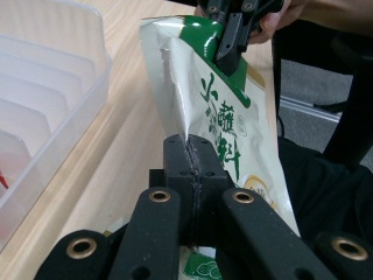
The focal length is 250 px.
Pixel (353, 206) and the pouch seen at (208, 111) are 26.0 cm apart.
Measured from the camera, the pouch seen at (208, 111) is 14.6 cm away.
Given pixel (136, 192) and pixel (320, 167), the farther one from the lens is pixel (320, 167).
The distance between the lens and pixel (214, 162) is 9.0 cm.
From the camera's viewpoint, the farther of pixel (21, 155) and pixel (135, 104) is pixel (135, 104).
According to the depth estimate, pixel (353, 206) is 30.9 cm from the camera.
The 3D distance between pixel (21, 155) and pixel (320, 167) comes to 35.5 cm.
